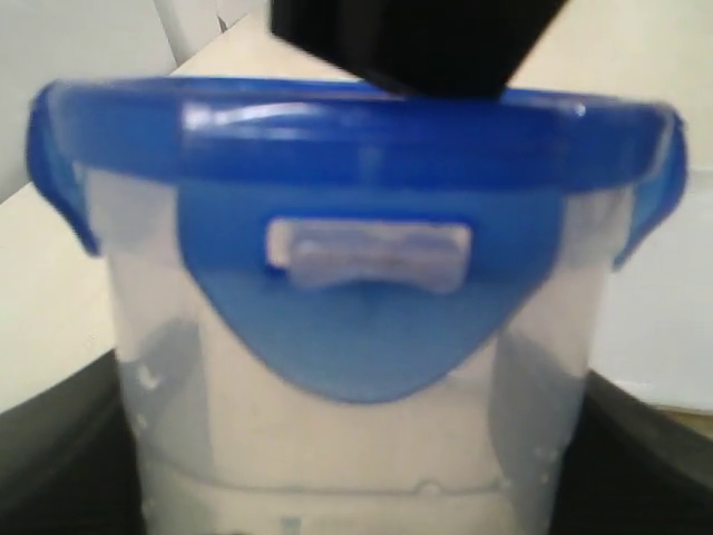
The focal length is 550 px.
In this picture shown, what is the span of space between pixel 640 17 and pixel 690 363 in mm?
547

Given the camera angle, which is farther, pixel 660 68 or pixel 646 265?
pixel 660 68

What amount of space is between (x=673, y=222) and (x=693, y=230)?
12 mm

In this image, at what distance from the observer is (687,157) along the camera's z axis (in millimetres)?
386

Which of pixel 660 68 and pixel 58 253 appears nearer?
pixel 58 253

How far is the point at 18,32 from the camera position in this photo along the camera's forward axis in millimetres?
506

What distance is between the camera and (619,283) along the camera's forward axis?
0.954 feet

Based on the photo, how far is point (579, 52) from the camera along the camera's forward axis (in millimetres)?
580

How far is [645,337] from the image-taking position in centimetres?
26.0

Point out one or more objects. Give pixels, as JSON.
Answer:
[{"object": "clear container", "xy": [368, 447]}]

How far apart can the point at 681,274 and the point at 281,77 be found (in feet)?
1.611

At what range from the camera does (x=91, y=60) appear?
1.971 ft

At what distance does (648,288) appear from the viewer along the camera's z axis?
0.286 metres

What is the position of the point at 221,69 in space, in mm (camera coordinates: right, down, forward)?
(-170, -220, 702)

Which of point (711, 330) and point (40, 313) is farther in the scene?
point (40, 313)

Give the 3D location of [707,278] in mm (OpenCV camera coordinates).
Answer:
(182, 18, 286)

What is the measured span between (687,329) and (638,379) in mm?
42

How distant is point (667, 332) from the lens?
261 millimetres
